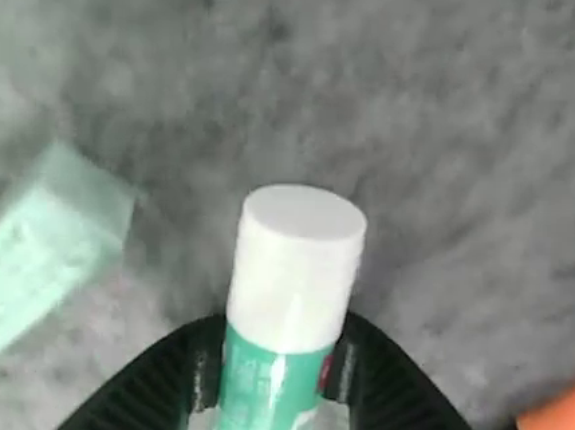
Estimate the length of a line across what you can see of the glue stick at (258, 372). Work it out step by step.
True size ~ 1.8 cm
Endpoints: (222, 366), (321, 383)
Apparent size = sqrt((321 - 222)**2 + (383 - 366)**2) = 100 px
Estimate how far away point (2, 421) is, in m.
0.13
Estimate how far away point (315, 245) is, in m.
0.09
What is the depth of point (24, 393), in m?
0.13
